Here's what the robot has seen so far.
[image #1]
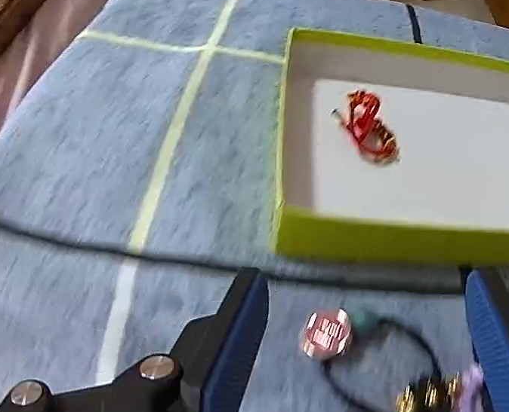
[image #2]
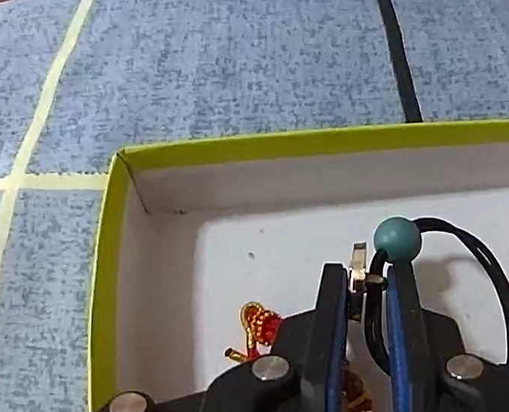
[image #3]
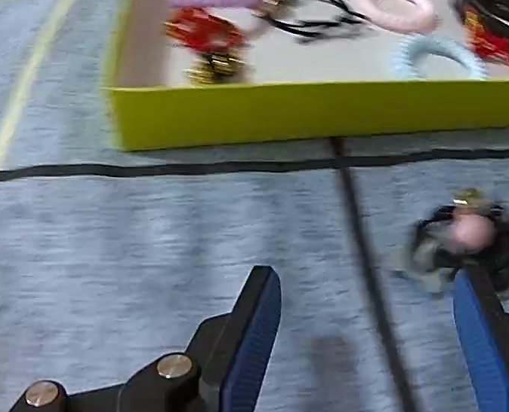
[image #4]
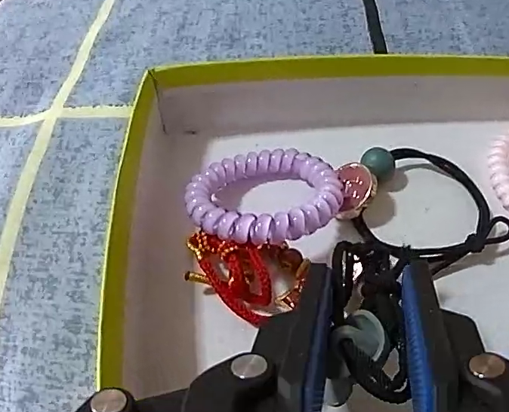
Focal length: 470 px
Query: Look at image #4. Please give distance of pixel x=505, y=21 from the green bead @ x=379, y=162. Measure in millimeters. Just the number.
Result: 152
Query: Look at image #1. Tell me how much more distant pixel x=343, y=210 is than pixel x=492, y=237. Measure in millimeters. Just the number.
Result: 41
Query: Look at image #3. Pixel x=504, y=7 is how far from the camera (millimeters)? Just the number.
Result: 259
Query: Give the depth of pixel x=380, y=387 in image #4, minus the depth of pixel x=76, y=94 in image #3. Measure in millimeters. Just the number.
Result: -112
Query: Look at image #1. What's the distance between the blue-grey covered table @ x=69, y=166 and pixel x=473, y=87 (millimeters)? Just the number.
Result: 267
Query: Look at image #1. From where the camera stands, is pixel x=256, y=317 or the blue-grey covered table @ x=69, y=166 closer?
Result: pixel x=256, y=317
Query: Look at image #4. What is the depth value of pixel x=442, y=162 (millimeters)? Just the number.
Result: 167
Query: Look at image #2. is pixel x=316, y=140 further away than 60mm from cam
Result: yes
